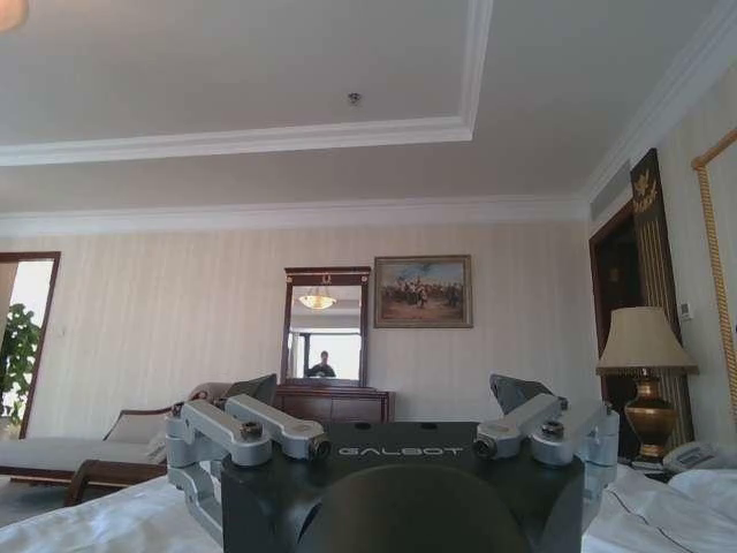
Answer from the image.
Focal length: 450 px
Q: Work out which of the spot at 344,192 and the spot at 627,156 is closer to the camera.
A: the spot at 627,156
Q: What's the range from the camera to the spot at 149,24? Report lengths in feet.
A: 7.1 feet
Q: What's the depth of the spot at 51,444 in this frame? Report lengths in feet.
A: 11.1 feet
Q: What's the depth of the spot at 331,198 in this frame? Report lengths in feet.
A: 12.7 feet
Q: Find out if the spot at 660,160 is farther than 6 feet from the camera
Write 1 for yes and 0 for no.
A: 1
Q: Give me the direct distance from the spot at 51,444 to the spot at 20,61. Report lengths in feet.
A: 8.7 feet
